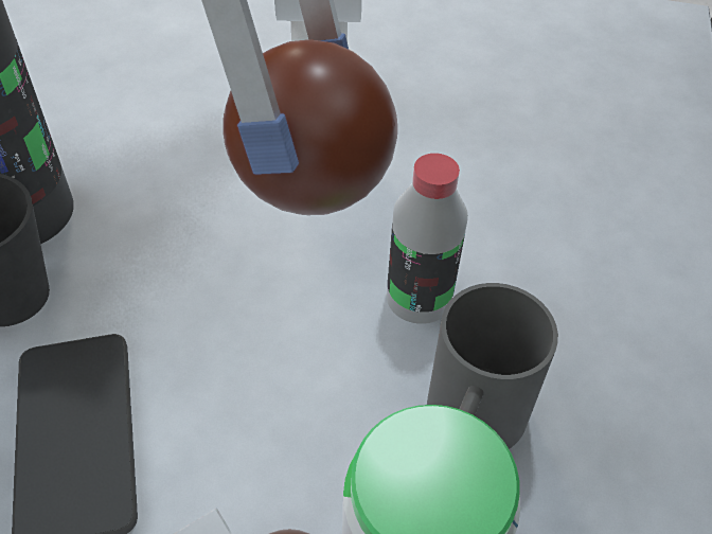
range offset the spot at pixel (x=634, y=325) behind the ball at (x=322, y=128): 0.334 m
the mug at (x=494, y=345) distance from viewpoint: 0.556 m
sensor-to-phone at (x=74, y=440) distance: 0.533 m
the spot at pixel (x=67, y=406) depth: 0.549 m
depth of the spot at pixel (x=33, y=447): 0.529 m
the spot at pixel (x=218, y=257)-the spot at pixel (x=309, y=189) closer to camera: The spot at pixel (x=309, y=189)
